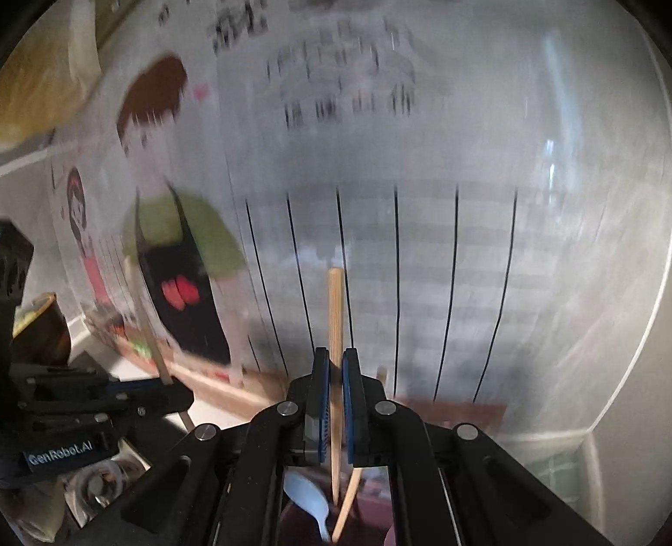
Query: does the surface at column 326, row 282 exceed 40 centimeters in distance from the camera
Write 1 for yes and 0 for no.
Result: 0
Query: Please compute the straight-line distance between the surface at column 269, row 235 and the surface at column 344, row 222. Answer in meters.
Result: 0.067 meters
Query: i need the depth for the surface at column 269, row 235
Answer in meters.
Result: 0.217 meters
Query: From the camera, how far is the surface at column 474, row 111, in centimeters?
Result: 12.9 centimeters
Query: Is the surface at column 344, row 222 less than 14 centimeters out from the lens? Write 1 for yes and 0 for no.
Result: 0
